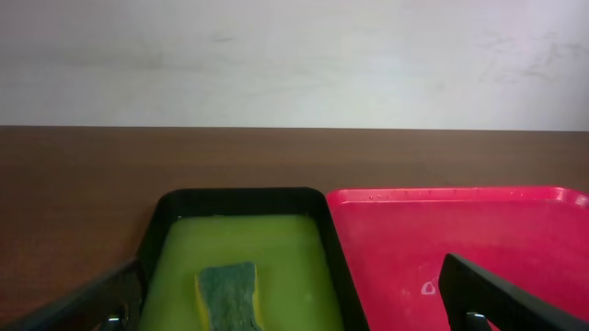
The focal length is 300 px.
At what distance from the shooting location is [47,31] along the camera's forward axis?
0.502 metres

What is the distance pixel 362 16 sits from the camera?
1.778 ft

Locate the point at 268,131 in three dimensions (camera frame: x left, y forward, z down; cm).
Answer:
(5.6, 61.1, -7.1)

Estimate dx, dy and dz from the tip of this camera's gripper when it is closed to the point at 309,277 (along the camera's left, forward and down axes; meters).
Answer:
(-0.015, 0.200, 0.076)

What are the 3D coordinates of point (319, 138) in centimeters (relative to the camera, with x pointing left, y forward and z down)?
(-4.8, 59.5, -5.5)

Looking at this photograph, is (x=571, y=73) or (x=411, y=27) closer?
(x=411, y=27)

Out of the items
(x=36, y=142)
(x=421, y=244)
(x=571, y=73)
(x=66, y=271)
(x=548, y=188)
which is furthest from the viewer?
(x=571, y=73)

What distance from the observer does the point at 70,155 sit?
0.475 meters

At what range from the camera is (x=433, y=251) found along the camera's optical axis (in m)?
0.342

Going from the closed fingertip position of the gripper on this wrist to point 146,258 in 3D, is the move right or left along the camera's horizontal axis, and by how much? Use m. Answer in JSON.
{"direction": "left", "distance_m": 0.137}

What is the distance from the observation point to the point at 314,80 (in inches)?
23.36

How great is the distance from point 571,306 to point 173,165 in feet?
1.686

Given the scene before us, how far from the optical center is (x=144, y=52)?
0.533m

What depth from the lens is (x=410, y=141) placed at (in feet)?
2.018

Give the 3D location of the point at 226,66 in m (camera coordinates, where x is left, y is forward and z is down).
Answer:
(0.129, 0.561, -0.187)

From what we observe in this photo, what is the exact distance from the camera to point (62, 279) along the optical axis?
27.7 cm

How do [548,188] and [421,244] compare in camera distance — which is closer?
[421,244]

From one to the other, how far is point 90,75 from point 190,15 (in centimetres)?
21.7

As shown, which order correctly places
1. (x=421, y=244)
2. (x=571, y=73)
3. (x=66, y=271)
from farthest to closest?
(x=571, y=73) > (x=421, y=244) > (x=66, y=271)

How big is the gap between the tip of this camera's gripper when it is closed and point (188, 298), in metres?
0.213

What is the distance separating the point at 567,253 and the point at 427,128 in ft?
1.243

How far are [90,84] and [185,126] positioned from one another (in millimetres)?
181

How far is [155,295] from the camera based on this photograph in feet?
0.871

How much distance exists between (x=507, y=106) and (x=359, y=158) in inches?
16.30

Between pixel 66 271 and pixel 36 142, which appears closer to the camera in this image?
pixel 66 271

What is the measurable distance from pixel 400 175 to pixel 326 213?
0.209 metres

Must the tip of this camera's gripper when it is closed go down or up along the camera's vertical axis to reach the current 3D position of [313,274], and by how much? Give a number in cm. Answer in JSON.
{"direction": "down", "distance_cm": 7.5}
